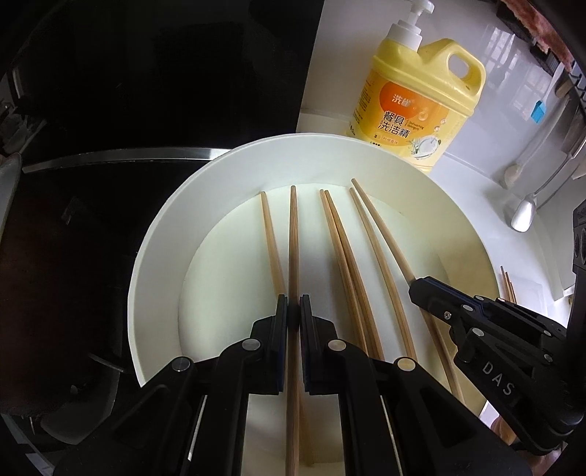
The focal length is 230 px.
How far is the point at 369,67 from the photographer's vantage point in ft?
0.70

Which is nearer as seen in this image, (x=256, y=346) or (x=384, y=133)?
(x=256, y=346)

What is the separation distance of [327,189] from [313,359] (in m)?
0.18

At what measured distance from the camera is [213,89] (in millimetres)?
185

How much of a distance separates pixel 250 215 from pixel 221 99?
13.6cm

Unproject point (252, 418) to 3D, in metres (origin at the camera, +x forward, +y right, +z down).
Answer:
(0.121, -0.028, 0.121)

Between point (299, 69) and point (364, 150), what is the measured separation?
10.3 centimetres

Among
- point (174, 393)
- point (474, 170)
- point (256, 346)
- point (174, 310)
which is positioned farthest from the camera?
point (474, 170)

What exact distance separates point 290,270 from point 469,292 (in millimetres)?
184

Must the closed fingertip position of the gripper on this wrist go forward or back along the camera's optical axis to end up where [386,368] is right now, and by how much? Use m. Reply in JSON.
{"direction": "back", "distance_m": 0.062}

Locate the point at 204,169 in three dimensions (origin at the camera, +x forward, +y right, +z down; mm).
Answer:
(144, -63, -53)

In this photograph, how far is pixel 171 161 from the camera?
0.820 ft

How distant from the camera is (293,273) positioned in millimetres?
167

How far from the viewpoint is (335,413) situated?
0.13 m

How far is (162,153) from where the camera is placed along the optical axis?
249mm

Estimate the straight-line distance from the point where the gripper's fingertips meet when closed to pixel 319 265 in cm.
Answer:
6.2

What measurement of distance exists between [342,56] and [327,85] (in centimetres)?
4.9

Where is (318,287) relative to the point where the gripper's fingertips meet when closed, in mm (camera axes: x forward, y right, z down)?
(46, 20, -1)

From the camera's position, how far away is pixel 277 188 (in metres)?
0.21

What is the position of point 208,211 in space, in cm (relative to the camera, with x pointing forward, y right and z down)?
(16.9, -6.8, -2.7)

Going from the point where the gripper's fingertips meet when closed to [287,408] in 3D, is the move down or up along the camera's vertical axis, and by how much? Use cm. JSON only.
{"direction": "down", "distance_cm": 7.8}

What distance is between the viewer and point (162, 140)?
236 mm

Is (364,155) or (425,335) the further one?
(364,155)

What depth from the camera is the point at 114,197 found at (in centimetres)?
21.1

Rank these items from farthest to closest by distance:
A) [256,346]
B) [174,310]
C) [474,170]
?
[474,170]
[174,310]
[256,346]

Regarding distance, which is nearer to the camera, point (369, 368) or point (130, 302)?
point (369, 368)

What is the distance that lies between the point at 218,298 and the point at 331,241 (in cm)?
10.8
